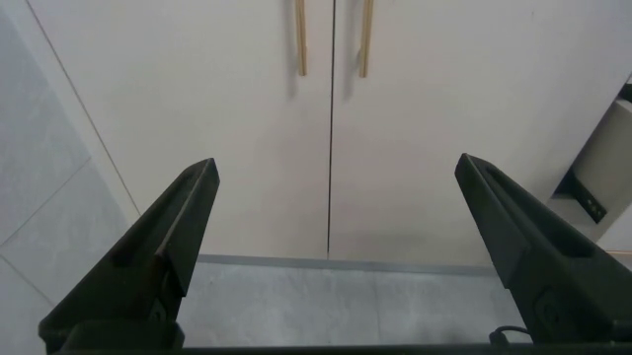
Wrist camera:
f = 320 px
Question: So how far away from us is the cabinet doors at (331, 117) in this picture in centimetres? Round it. Answer in a sentence.
Answer: The cabinet doors at (331, 117) sit 50 cm from the camera.

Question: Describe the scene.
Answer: Two pale doors with slim, gold-toned vertical handles stand side by side, with grey tile-like surfaces around them. Two black gripper fingers reach in from the lower left and lower right. Part of a pale object with a dark section shows at the right edge.

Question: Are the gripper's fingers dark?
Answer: Yes, they're black.

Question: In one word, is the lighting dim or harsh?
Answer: Dim

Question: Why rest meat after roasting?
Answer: Resting lets the juices settle so that less runs out when the meat is cut.

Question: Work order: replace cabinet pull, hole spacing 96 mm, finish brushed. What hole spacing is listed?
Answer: 96 mm

